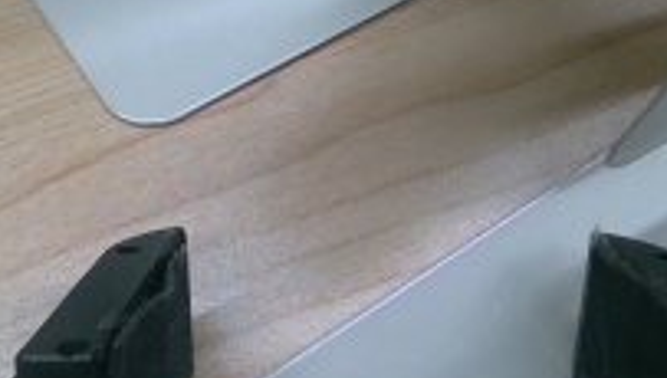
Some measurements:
real distance the spot at column 658, row 119 to the spot at column 231, row 50: 7.7 cm
real distance the spot at column 599, row 198 to the spot at column 185, row 90: 7.6 cm
real distance the spot at column 343, row 258 to the spot at column 547, row 287: 3.3 cm
the spot at column 428, row 261 camera range: 11.7 cm
